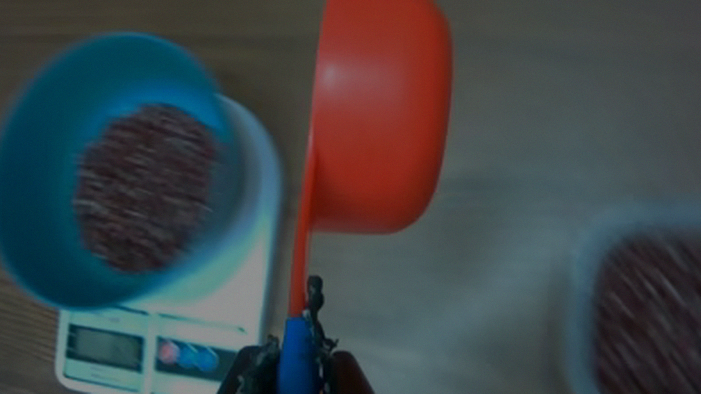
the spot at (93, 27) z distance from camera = 481 mm
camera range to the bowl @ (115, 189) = 380 mm
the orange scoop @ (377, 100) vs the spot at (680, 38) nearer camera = the orange scoop @ (377, 100)
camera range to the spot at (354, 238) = 391 mm
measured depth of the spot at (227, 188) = 322 mm
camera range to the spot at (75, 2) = 492 mm
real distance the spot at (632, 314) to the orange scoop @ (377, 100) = 246 mm
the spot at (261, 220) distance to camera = 384 mm
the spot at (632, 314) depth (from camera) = 303 mm
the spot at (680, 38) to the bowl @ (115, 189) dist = 375 mm
